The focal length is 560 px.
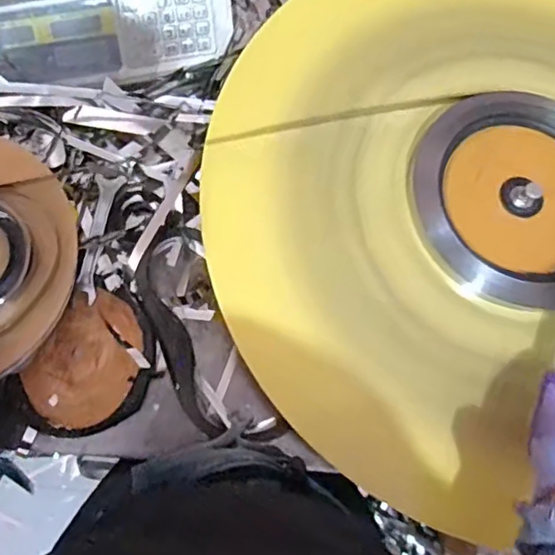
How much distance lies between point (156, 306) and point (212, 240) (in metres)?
0.11

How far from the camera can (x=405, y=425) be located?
2.060ft

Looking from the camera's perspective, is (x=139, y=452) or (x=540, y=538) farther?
(x=139, y=452)

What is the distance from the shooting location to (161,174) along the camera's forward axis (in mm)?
681

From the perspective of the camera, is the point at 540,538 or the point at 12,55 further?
the point at 12,55

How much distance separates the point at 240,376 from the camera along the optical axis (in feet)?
2.19

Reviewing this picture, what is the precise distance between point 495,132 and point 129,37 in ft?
1.58

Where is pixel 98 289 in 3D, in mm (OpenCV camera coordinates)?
(-215, 15, 648)

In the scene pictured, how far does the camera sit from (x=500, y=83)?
74.2cm

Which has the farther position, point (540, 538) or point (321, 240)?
point (321, 240)

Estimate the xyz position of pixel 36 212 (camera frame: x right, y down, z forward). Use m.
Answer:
(-0.268, -0.072, 0.589)

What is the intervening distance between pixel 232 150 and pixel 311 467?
36.7cm

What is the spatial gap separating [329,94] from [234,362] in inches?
13.65

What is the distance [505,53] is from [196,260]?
1.602ft

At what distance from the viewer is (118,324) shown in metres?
0.64

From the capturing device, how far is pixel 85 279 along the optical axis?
645 millimetres

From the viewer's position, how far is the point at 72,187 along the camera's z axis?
2.137 feet

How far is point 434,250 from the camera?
659mm

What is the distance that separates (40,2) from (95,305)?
37.1 centimetres

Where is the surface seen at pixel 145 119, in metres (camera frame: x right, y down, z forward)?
(-0.176, -0.210, 0.708)

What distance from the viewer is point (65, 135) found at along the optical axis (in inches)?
26.36
